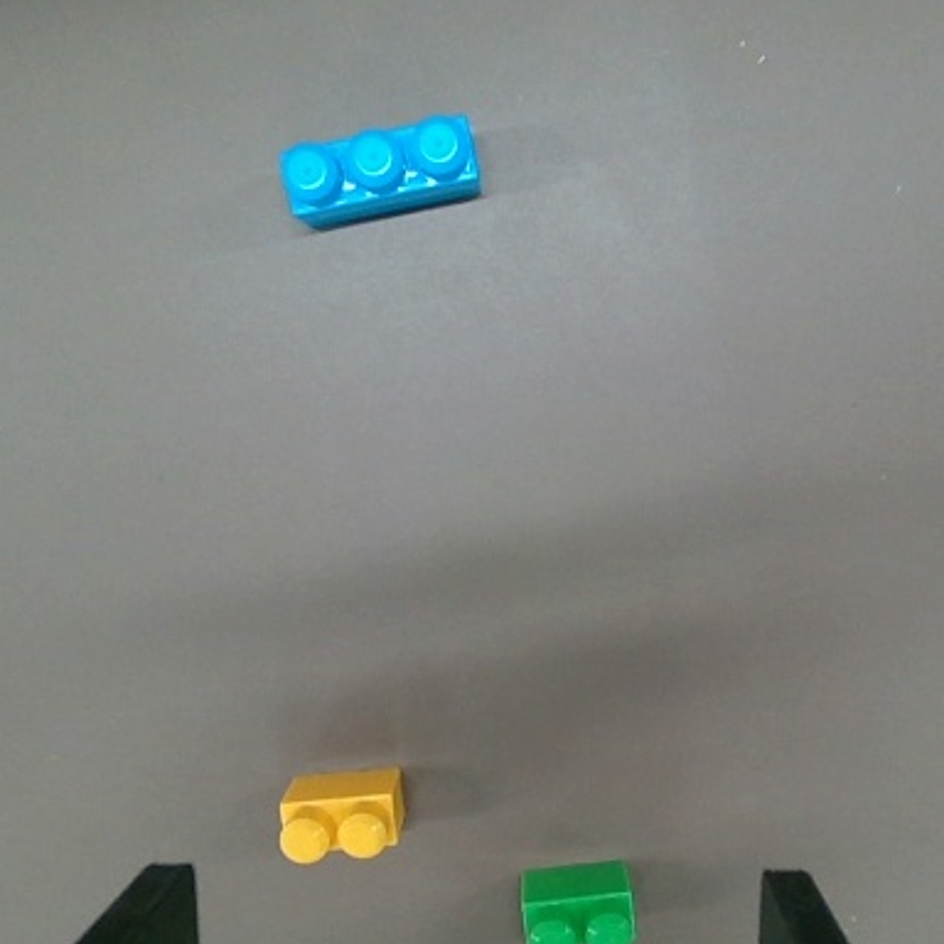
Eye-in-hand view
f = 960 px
- Suppose someone mistakenly exchanged the positions of the yellow block @ column 342, row 817 and the green brick @ column 578, row 910. Would the yellow block @ column 342, row 817 end up on the left or right of the green brick @ column 578, row 910 from this camera's view? Return JSON.
- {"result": "right"}
- From the wrist camera's view, on which side of the gripper, right or left, could another object sit while sharing the yellow block @ column 342, row 817's side? Return JSON.
- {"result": "left"}
